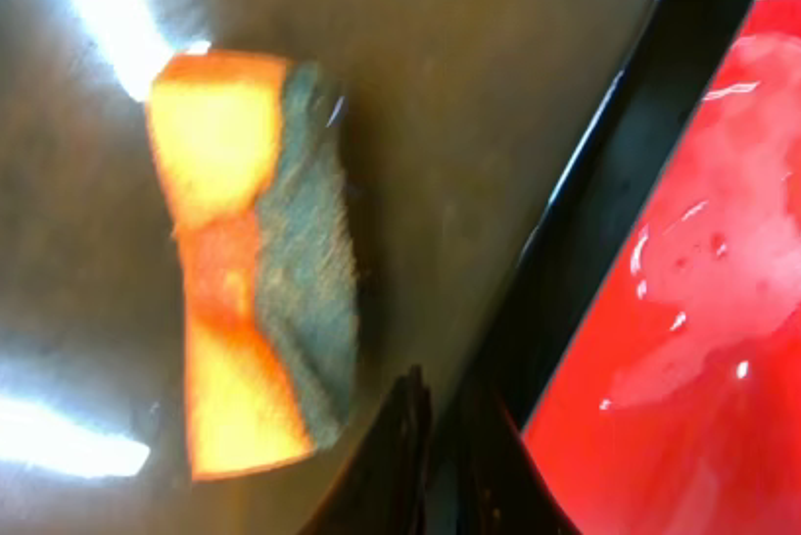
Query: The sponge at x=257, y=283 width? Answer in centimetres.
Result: 3.6 centimetres.
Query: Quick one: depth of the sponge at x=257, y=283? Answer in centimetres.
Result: 13.3 centimetres.
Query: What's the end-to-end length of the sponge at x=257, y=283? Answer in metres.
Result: 0.083 metres.
